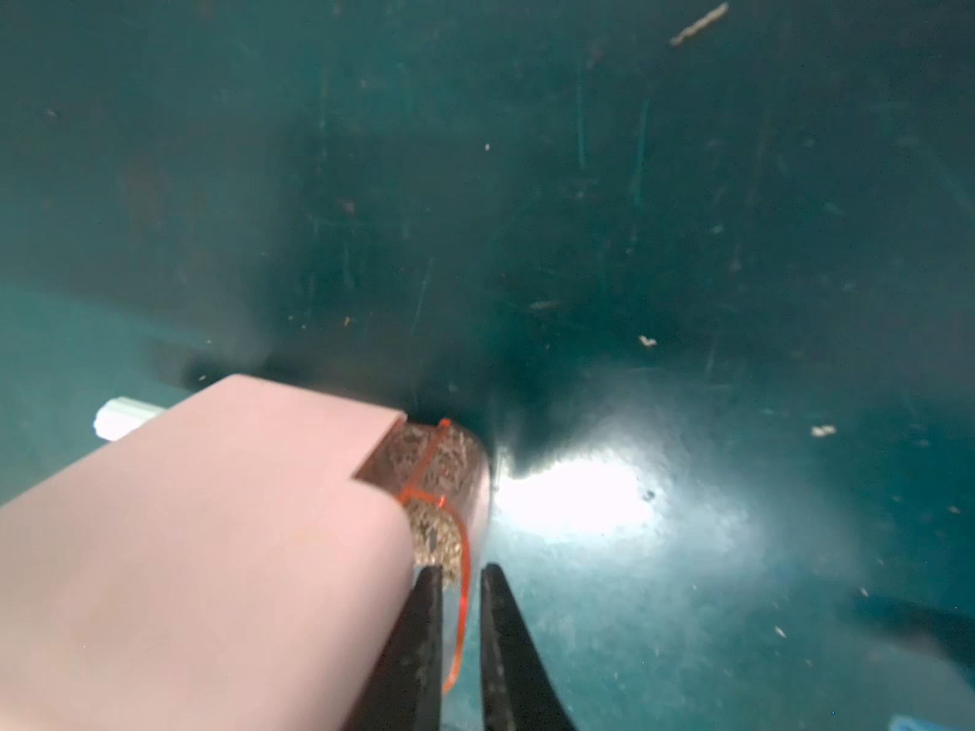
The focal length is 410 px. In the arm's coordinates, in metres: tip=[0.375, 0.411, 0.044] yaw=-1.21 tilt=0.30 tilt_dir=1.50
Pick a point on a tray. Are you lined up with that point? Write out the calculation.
Tray: at (441, 481)
Going straight down, the gripper lands at: (463, 539)
Error right in the picture: about -0.003 m
Error up in the picture: about 0.024 m
Picture right, in the arm's axes = (cos(yaw), sin(yaw)) = (cos(-1.21), sin(-1.21)) = (0.353, -0.936)
Picture up, in the arm's axes = (-sin(yaw), cos(yaw)) = (0.936, 0.353)
Move = error right * picture right + error up * picture up = -0.003 * (0.353, -0.936) + 0.024 * (0.936, 0.353) = (0.021, 0.011) m
Goal = tip + move = (0.375, 0.411) + (0.021, 0.011) = (0.396, 0.422) m
Length of the move = sqrt(0.021^2 + 0.011^2) = 0.024 m
Lined up (within 0.02 m)? 0.024 >= 0.02, so no
